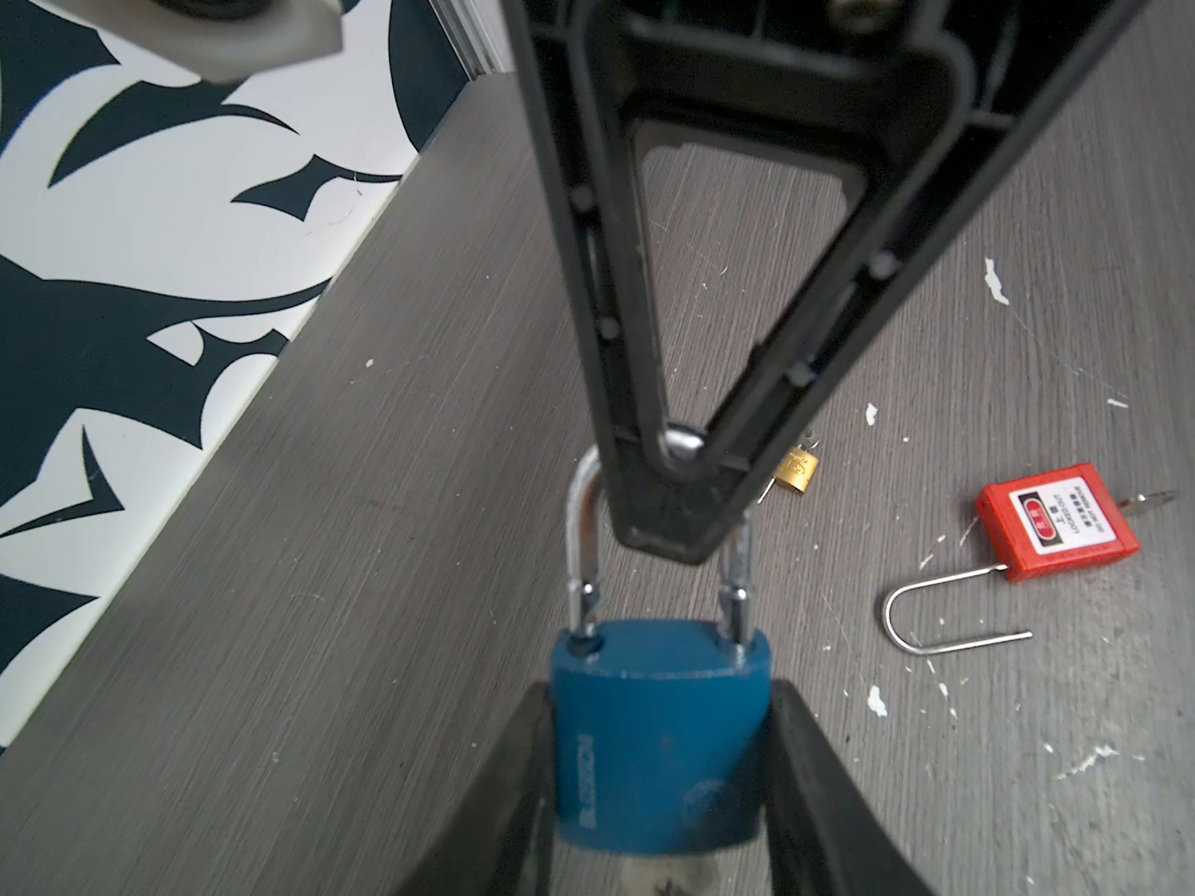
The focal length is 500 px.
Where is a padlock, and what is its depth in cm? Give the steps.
Location: (656, 685)
Edge pixels: (554, 646), (770, 663)
Size in the image = √((770 − 554)² + (663 − 646)²) = 217 px
Actual size ≈ 3.7 cm
Distance = focal length × actual size ÷ size in the image = 500 × 3.7 ÷ 217 = 8.5 cm
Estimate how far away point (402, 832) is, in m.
0.25
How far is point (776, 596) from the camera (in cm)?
25.3
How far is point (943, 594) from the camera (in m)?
0.23
